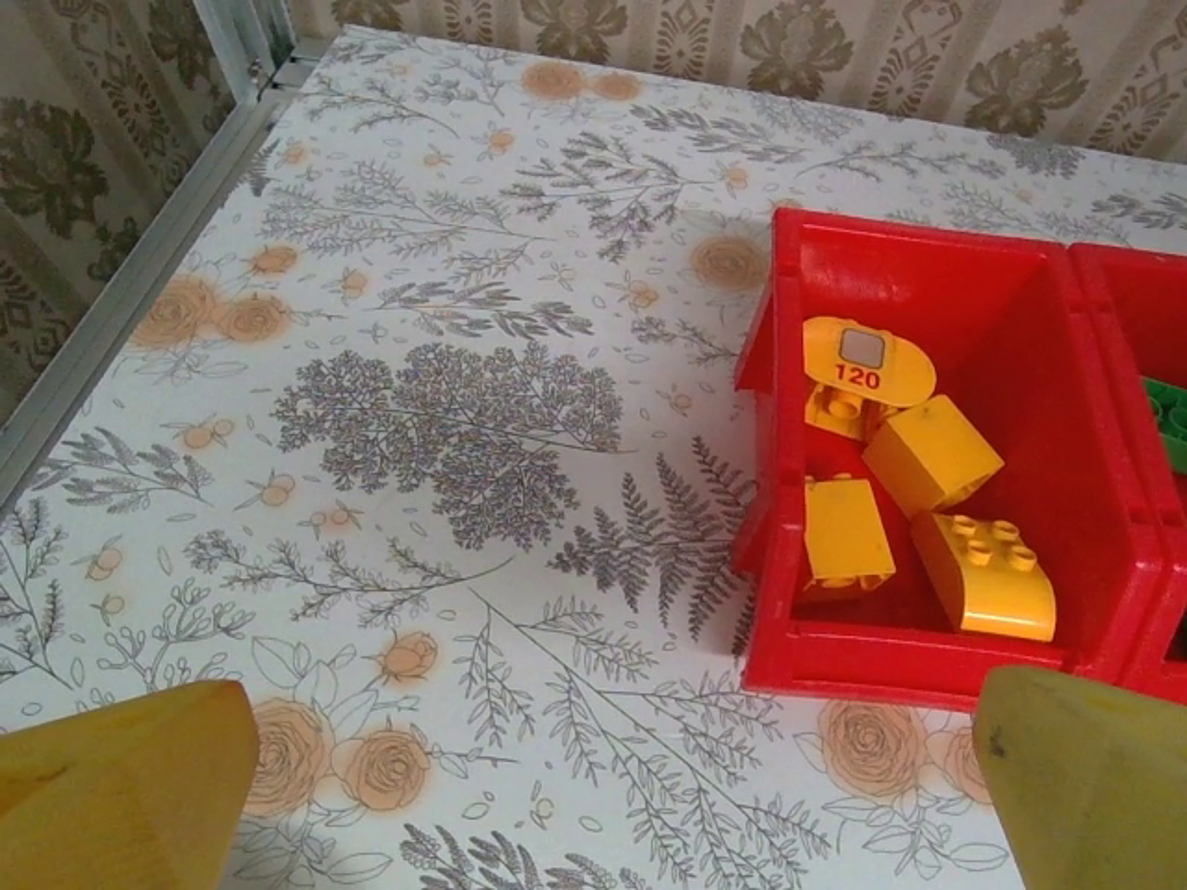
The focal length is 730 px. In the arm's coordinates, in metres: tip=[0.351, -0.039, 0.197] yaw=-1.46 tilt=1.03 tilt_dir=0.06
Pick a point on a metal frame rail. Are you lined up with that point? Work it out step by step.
Metal frame rail: pixel (112, 334)
Going straight down, the gripper lands at: (573, 833)
Offset right in the image: about -0.240 m
Offset up in the image: about 0.228 m
Image right, in the arm's axes = (cos(yaw), sin(yaw)) = (cos(-1.46), sin(-1.46)) = (0.111, -0.994)
Image up, in the arm's axes = (-sin(yaw), cos(yaw)) = (0.994, 0.111)
Move = offset right * image right + offset up * image up = -0.240 * (0.111, -0.994) + 0.228 * (0.994, 0.111) = (0.200, 0.264) m
Goal = tip + move = (0.351, -0.039) + (0.200, 0.264) = (0.551, 0.225) m
Length of the move = sqrt(0.200^2 + 0.264^2) = 0.331 m
Lined up (within 0.02 m)? 0.331 >= 0.02, so no
